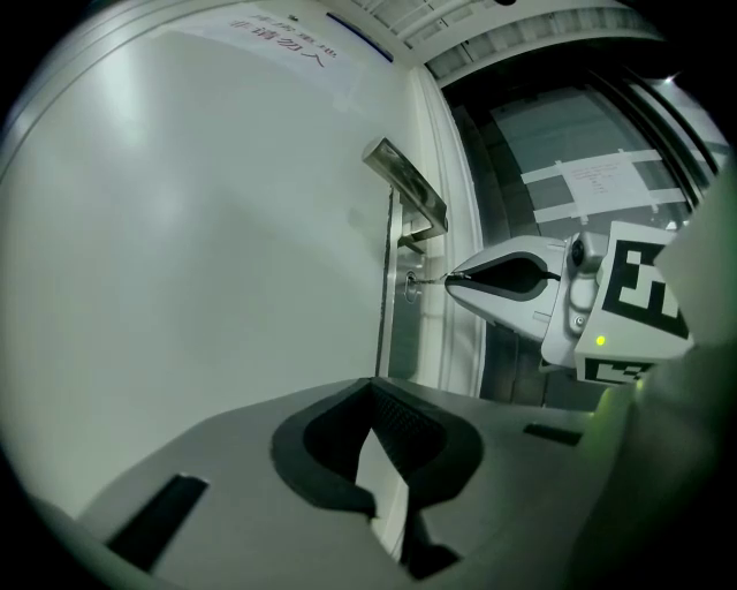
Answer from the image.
Give me the depth of the keyhole located at (410, 285). Answer in cm. A rough figure will do. Write numbers in words. -> Twenty-one centimetres
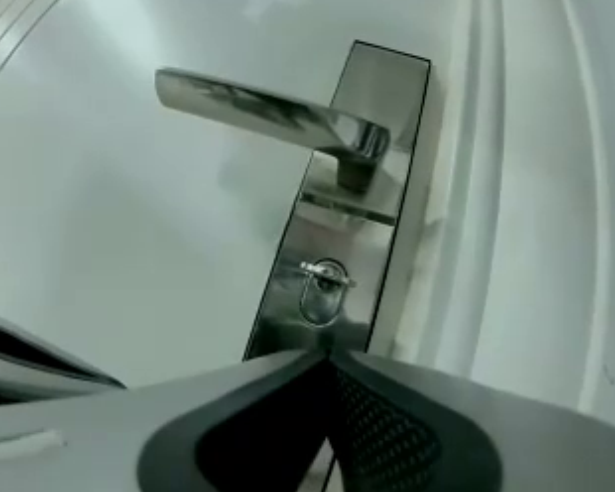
Give me the depth of pixel (457, 106). Answer in cm. A rough figure will do. Write numbers in words. -> Eighteen centimetres
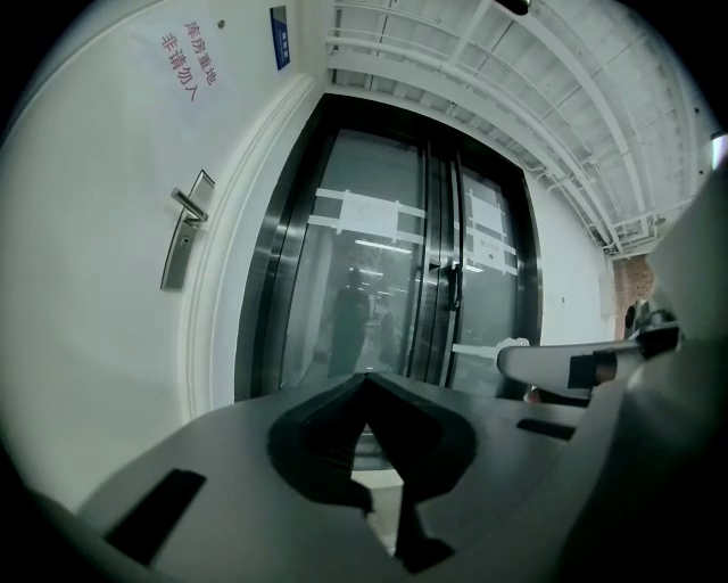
Give me the depth of pixel (324, 189). Answer in cm. A rough figure will do. Write numbers in words. -> Eighty-eight centimetres
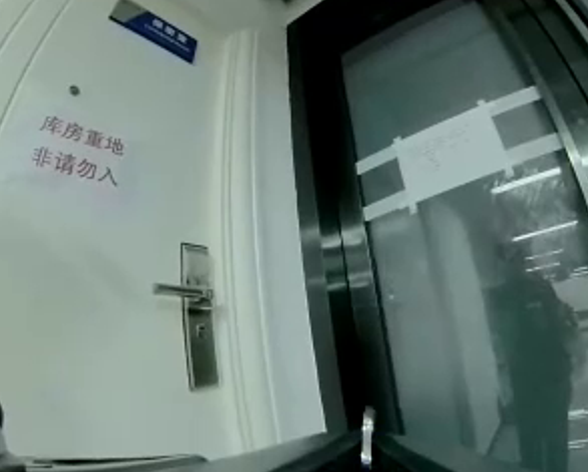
Give me the depth of pixel (340, 396). Answer in cm. A rough figure will do. Write numbers in words. -> Seventy-eight centimetres
